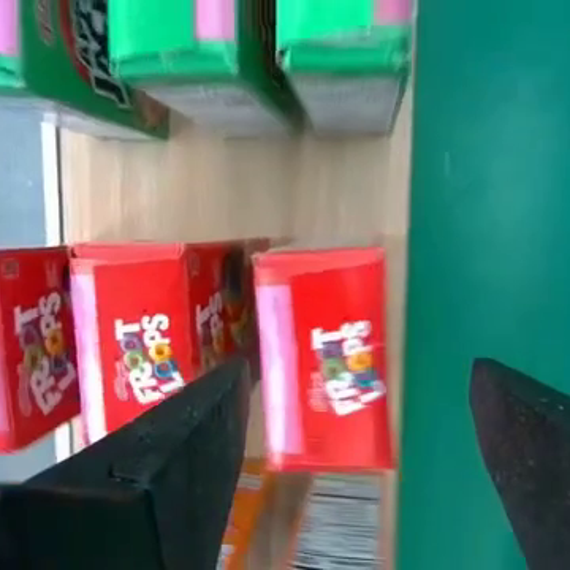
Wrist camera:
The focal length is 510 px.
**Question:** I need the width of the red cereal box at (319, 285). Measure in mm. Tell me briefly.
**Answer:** Approximately 38 millimetres.

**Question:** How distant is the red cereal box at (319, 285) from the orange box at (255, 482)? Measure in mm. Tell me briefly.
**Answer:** roughly 157 millimetres

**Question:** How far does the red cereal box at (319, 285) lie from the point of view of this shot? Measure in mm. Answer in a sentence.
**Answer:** The camera is 155 millimetres from the red cereal box at (319, 285).

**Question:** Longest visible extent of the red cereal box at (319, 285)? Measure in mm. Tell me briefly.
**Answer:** around 71 millimetres

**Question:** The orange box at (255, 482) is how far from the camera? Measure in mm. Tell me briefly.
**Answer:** Roughly 270 millimetres from the viewpoint.

